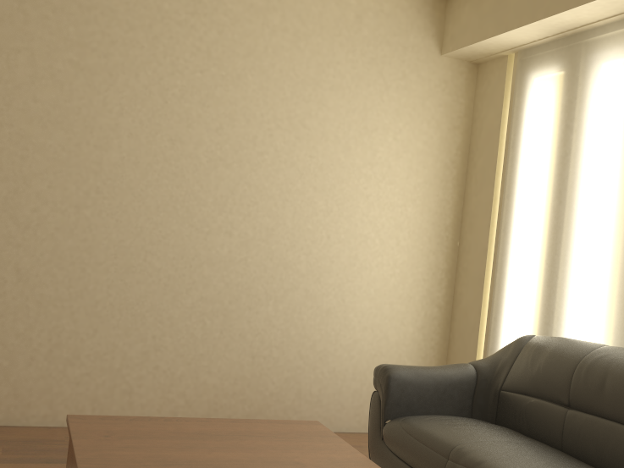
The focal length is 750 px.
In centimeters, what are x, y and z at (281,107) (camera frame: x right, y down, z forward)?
(-20, -81, 477)

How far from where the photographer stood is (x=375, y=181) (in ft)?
16.5

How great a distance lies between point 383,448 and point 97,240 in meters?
2.01

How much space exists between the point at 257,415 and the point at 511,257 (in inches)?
73.7

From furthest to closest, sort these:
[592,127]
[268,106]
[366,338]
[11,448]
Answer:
[366,338], [268,106], [592,127], [11,448]

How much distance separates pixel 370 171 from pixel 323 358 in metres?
1.27

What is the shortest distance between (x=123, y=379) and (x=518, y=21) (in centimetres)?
314

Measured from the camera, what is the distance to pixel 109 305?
174 inches

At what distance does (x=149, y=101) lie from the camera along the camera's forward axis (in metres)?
4.47

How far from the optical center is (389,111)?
505cm

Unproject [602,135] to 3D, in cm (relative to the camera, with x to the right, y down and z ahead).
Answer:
(155, -53, 405)

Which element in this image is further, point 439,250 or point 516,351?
point 439,250

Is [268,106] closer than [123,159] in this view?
No

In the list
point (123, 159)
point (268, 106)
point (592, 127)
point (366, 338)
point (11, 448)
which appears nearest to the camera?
point (11, 448)

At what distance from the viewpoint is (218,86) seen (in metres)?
4.62

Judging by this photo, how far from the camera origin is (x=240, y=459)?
8.48ft

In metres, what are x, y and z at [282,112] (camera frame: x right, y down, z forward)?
(-0.19, -0.77, 4.77)

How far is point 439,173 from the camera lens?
17.1 ft

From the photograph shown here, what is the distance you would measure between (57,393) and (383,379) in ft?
6.29

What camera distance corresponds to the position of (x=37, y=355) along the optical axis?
4294mm

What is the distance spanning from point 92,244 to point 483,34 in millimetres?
2720

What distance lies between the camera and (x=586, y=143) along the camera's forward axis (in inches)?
164

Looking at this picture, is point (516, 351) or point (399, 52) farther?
point (399, 52)
